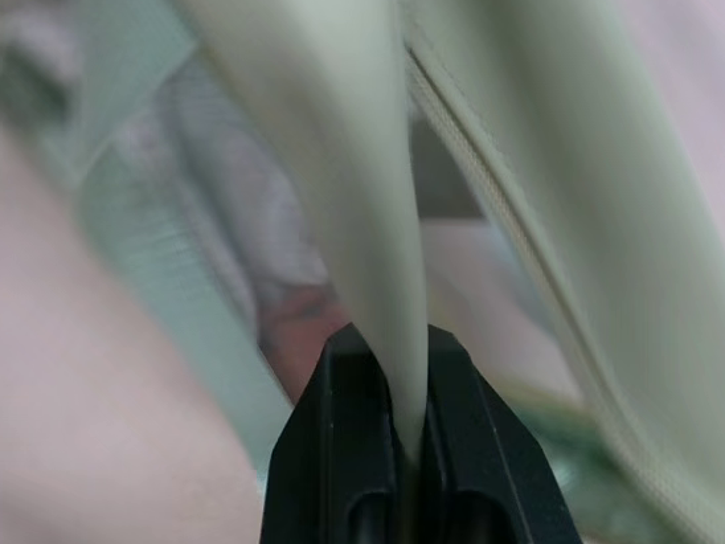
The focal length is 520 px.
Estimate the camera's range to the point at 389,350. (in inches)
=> 2.7in or so.
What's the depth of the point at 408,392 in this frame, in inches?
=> Looks like 2.6in.
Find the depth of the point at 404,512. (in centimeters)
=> It's about 6.7cm away.
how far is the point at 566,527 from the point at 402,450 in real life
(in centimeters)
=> Roughly 2.0cm.
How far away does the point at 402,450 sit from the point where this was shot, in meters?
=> Approximately 0.067m.
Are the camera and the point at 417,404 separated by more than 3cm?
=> yes
